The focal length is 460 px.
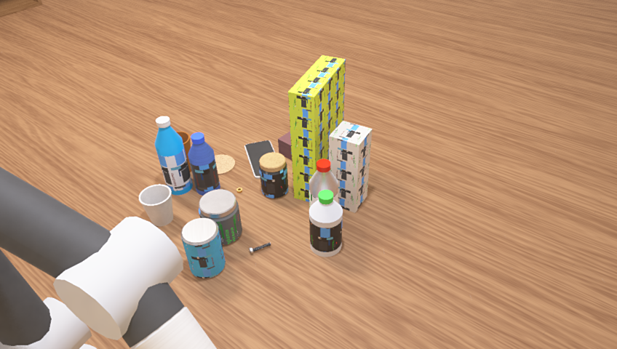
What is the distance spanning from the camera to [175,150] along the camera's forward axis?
108.1cm

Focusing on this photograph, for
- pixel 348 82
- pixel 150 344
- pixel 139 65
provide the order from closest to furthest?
1. pixel 150 344
2. pixel 348 82
3. pixel 139 65

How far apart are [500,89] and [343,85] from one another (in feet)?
2.343

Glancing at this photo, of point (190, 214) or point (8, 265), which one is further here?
point (190, 214)

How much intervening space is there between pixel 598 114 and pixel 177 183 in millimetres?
1252

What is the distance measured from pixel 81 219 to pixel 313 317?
0.501 metres

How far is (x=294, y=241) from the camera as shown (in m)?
1.031

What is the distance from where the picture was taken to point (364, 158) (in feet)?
3.373

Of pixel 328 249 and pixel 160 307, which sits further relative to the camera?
pixel 328 249

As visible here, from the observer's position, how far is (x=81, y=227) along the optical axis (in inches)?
19.80

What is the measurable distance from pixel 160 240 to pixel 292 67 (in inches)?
49.74

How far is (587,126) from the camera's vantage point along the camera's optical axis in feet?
4.441

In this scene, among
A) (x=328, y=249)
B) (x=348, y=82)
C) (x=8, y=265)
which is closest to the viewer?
(x=8, y=265)

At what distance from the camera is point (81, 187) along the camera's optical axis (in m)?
1.189

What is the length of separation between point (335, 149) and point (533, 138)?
25.96 inches

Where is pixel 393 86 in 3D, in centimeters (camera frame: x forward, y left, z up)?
(156.4, -29.0, 29.7)

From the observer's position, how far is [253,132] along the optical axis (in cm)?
136.9

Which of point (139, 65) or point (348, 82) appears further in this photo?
point (139, 65)

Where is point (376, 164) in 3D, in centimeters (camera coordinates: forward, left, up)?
(123.7, -18.2, 2.6)

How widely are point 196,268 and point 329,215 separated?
11.47 inches

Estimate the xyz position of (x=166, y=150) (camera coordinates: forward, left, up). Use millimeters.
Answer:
(1071, 330, 57)

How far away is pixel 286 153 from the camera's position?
125.8 cm

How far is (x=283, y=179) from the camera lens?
43.72 inches
